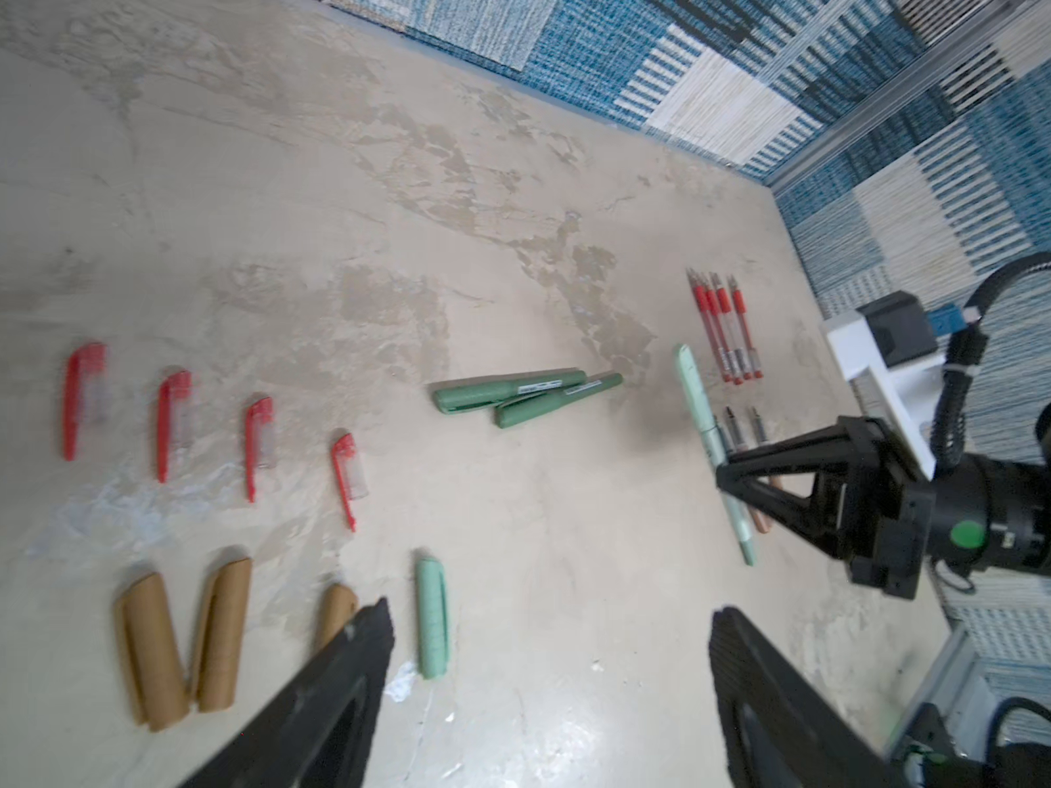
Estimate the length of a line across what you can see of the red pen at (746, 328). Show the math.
True size ≈ 13.4 cm
Edge pixels: (732, 276), (759, 377)
Size in pixels = √((759 - 732)² + (377 - 276)²) = 105 px
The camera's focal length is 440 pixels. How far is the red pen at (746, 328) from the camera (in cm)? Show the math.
Depth = focal length · true size / size in pixels = 440 · 13.4 / 105 = 56.2 cm
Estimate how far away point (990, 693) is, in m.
0.626
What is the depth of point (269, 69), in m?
0.318
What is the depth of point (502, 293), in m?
0.369
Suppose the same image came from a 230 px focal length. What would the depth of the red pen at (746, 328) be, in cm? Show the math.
Depth = focal length · true size / size in pixels = 230 · 13.4 / 105 = 29.4 cm
